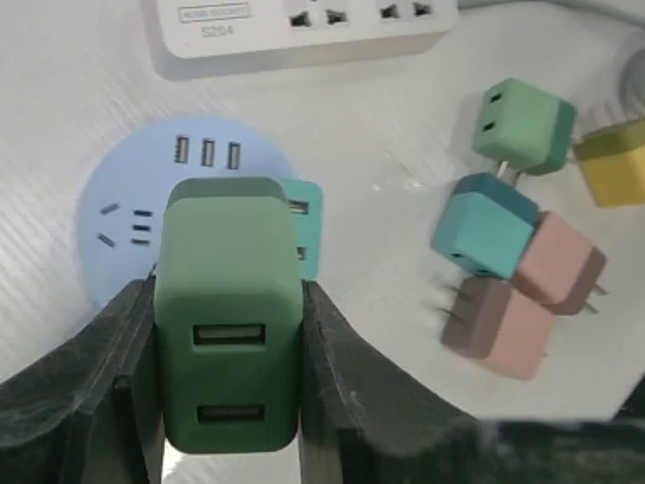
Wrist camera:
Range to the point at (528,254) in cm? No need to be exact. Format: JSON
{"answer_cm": 36}
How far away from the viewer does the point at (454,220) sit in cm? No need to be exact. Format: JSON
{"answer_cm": 35}
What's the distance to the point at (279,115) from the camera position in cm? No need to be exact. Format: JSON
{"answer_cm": 33}
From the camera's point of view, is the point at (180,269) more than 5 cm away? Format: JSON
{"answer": true}
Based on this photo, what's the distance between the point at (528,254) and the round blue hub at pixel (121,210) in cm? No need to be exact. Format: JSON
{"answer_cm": 21}
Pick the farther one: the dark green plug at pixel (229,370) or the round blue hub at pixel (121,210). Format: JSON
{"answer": "round blue hub"}
